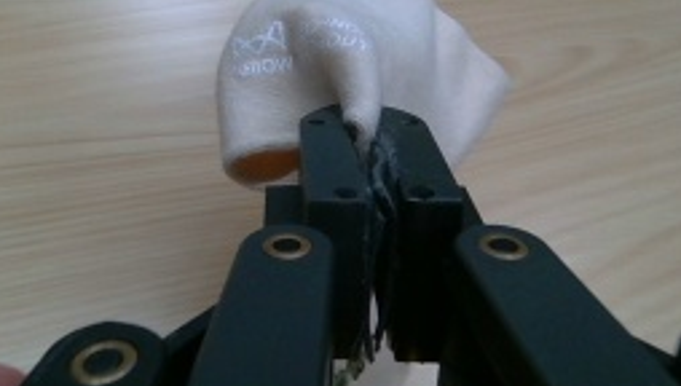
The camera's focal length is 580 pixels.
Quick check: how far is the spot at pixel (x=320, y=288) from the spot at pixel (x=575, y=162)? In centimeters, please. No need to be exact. 20 centimeters
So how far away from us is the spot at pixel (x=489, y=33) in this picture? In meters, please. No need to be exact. 0.28 meters
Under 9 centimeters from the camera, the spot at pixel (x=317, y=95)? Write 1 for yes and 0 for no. 0
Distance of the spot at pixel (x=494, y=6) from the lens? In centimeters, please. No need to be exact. 29 centimeters
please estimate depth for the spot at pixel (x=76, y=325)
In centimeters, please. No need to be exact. 16 centimeters
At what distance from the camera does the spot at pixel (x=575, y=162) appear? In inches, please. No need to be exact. 10 inches
